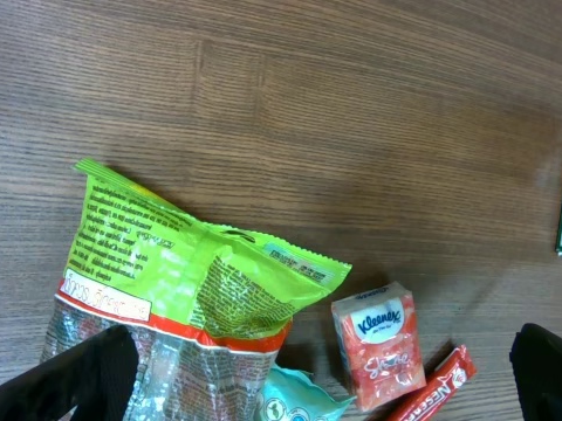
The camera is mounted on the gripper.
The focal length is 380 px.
If a robot used the teal packet at (295, 401)'s position as its estimate of where the green packet at (186, 276) is, which way would that estimate be off in the image, right or left?
right
In a Ken Burns effect going from the green packet at (186, 276) to the red packet at (374, 315), does the view drift right or left?
right
